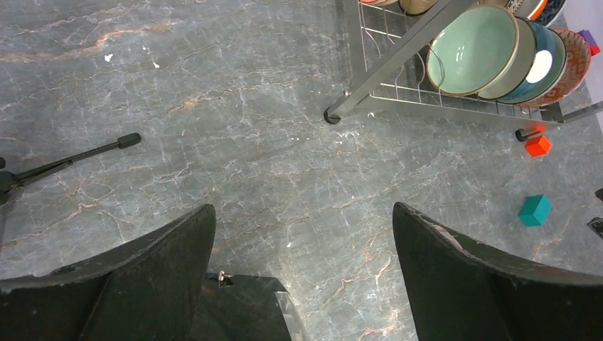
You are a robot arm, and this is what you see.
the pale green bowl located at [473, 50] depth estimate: 42.2 cm
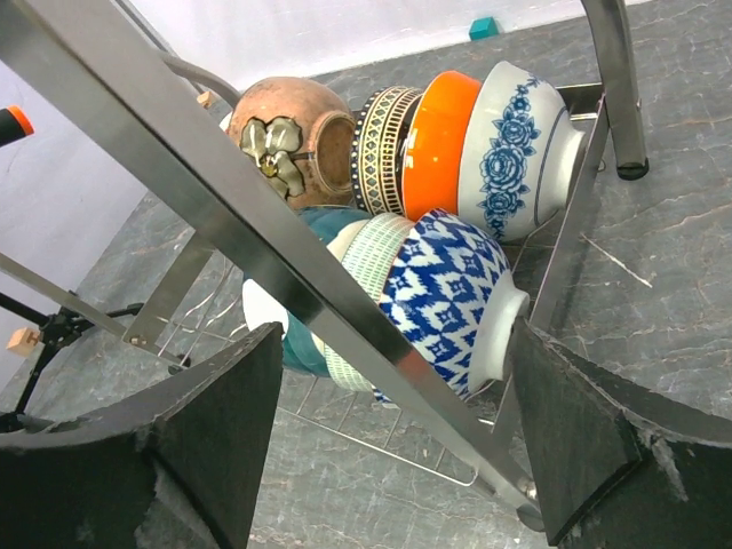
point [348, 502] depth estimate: 34.0 cm
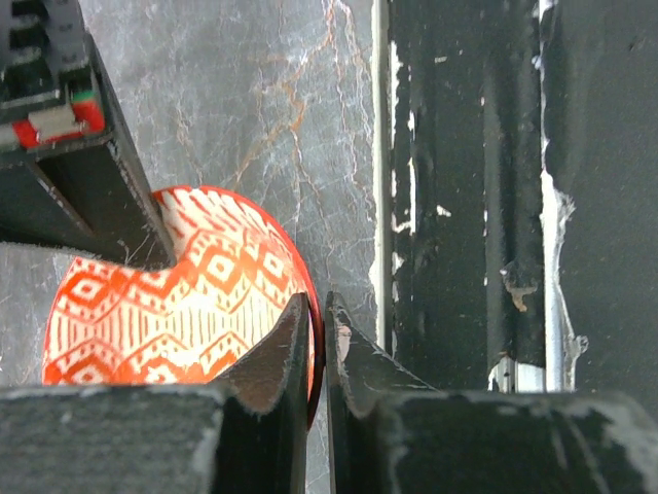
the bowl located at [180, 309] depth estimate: 19.3 cm
